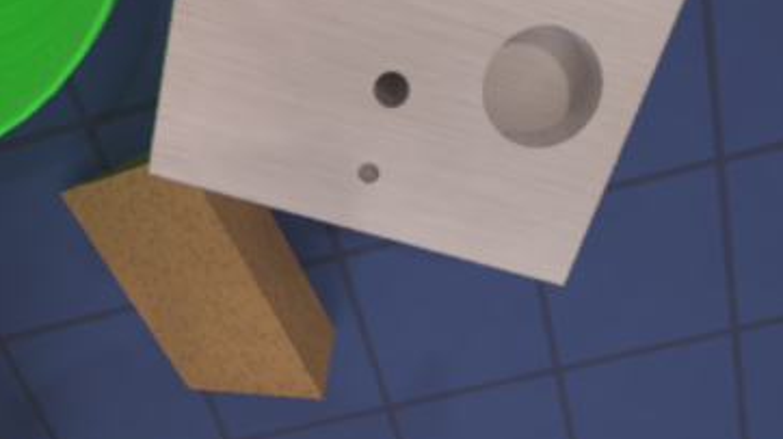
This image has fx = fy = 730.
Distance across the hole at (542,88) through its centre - 2.3 cm
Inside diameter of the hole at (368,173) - 0.4 cm
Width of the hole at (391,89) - 0.7 cm
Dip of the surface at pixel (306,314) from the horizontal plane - 90 deg
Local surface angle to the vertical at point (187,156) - 90 deg
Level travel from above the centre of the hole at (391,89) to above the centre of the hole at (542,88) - 2.8 cm
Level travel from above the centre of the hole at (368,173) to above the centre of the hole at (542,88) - 3.7 cm
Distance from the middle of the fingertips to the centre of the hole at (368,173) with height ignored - 3.0 cm
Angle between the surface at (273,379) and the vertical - 54 deg
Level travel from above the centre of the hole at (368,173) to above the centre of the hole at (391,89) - 1.7 cm
